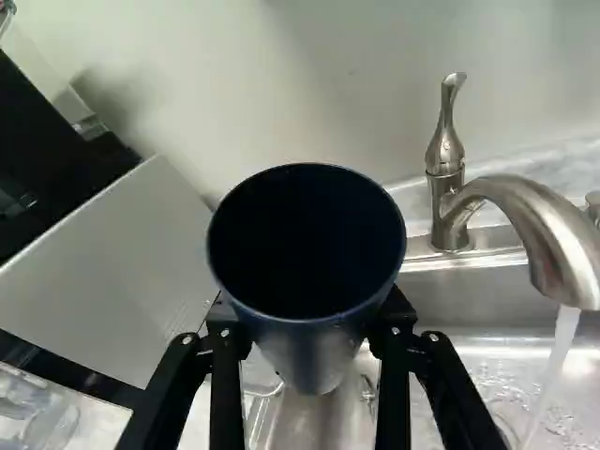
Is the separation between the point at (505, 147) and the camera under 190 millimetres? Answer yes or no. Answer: No.
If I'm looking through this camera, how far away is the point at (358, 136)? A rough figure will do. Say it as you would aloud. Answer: Four hundred twelve millimetres.
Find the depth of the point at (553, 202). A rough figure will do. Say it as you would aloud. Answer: One hundred fifty-nine millimetres.
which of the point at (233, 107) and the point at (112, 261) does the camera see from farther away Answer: The point at (233, 107).
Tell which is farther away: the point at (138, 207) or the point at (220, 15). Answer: The point at (138, 207).
